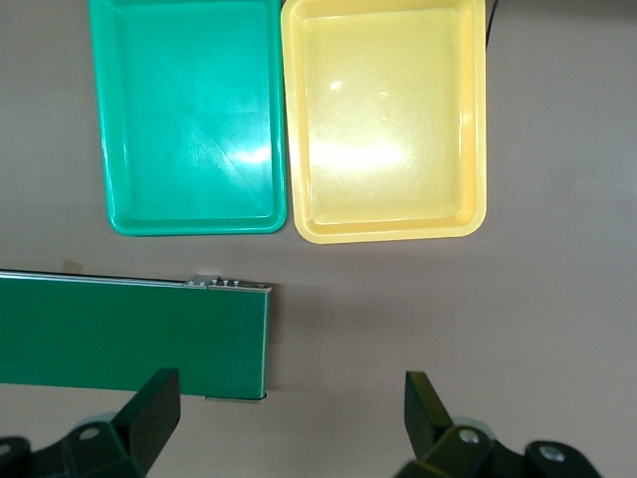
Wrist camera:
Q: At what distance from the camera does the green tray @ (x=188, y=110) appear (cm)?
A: About 54.2 cm.
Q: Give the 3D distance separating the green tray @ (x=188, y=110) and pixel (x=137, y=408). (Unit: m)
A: About 0.502 m.
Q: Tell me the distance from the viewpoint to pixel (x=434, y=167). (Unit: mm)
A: About 548 mm.
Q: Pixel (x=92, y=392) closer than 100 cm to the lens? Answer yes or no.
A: Yes.
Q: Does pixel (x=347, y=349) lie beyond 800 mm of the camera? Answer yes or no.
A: No.
